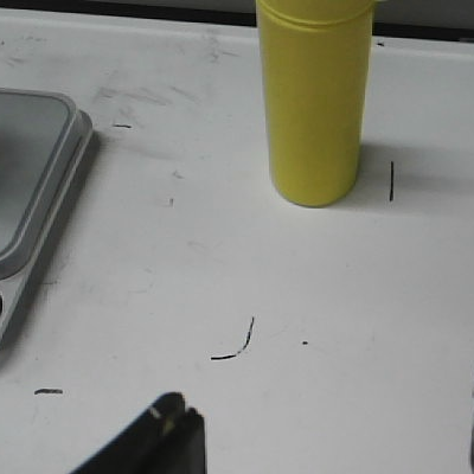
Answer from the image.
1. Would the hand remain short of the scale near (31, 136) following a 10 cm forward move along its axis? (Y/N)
Y
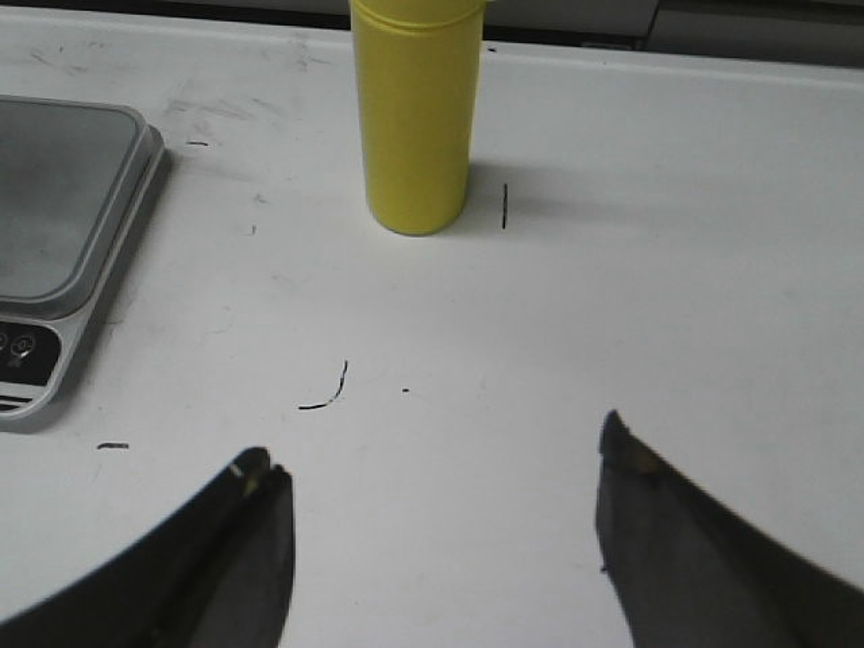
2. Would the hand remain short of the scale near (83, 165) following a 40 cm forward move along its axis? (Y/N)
N
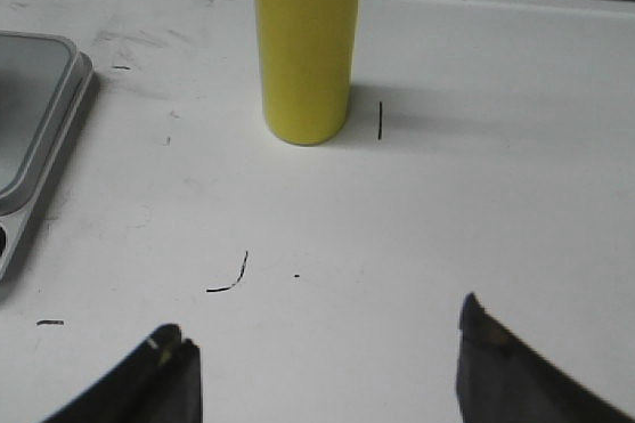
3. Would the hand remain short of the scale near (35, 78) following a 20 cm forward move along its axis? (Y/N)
Y
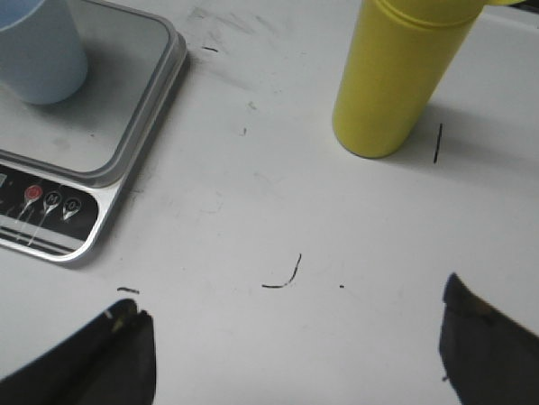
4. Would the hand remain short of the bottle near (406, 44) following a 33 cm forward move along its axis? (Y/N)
N
